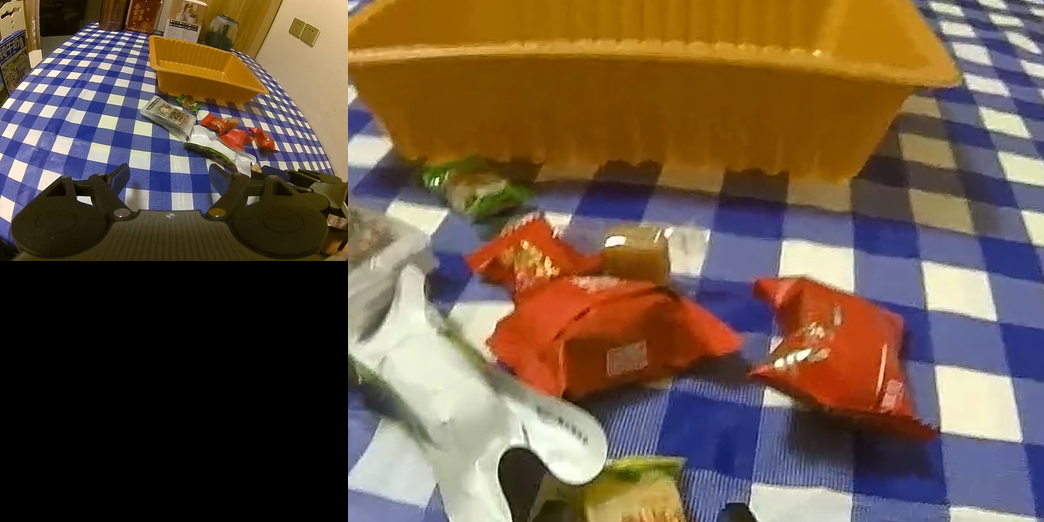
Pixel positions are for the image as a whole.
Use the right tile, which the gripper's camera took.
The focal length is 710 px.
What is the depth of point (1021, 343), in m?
0.225
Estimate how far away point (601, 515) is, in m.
0.164
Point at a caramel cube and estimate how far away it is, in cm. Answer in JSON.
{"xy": [637, 255], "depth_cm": 22.9}
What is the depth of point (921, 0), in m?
0.514
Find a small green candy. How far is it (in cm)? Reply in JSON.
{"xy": [476, 188], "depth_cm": 27.5}
